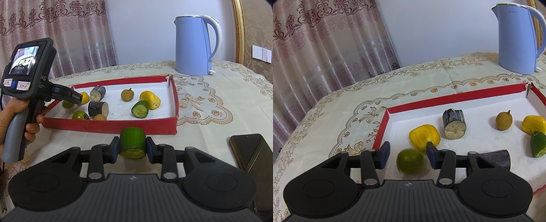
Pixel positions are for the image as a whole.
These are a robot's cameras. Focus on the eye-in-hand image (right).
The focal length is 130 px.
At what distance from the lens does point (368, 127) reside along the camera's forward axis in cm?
27.8

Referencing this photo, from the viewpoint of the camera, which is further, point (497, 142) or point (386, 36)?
point (386, 36)

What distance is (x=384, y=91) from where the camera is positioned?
0.400 meters

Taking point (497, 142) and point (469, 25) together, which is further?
point (469, 25)

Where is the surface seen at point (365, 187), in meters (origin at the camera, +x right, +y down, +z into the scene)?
(-0.022, 0.038, 0.056)

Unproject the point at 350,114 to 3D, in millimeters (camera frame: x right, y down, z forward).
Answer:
(-177, 2, 358)

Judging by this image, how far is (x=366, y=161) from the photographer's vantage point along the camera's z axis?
8.1 cm

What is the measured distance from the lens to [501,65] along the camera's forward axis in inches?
13.07

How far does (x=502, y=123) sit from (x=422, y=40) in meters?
1.079

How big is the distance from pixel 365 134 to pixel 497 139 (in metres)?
0.252

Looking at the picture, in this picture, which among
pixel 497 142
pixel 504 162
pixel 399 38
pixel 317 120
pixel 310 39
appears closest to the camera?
pixel 504 162

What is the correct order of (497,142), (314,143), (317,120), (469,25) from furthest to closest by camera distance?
(469,25) → (317,120) → (314,143) → (497,142)

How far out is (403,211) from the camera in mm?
42

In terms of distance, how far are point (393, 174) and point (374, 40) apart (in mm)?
1181

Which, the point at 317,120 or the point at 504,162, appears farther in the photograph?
the point at 317,120

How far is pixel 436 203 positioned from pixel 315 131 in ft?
1.455

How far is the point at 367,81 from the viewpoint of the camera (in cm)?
54.9

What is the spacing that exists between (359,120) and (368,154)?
0.246 meters

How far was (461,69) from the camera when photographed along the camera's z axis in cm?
38.1

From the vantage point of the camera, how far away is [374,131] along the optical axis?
26.3 cm

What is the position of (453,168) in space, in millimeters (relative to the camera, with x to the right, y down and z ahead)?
(28, 34, 72)

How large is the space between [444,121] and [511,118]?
112 millimetres

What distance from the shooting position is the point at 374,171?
0.228ft
